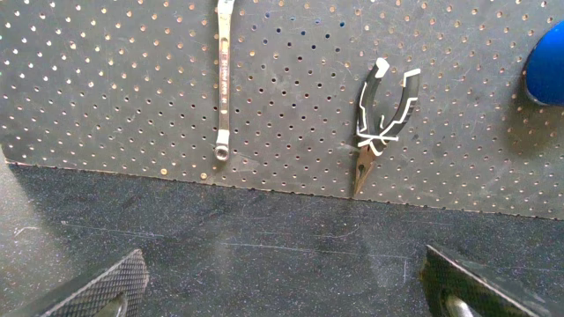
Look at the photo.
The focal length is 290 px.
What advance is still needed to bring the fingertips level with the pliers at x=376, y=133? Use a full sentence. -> The pliers at x=376, y=133 lies ahead of the gripper tips, along the gripper axis, by 9.6 inches.
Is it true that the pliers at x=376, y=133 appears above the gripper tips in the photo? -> Yes.
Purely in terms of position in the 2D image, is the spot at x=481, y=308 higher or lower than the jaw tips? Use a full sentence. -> In the 2D image, the spot at x=481, y=308 appears lower than the jaw tips.
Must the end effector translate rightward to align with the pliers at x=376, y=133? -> yes
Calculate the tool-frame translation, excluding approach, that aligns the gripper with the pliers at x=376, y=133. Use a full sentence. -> The sideways and vertical offset from the gripper's axis to the pliers at x=376, y=133 is 4.0 inches right and 1.8 inches down.
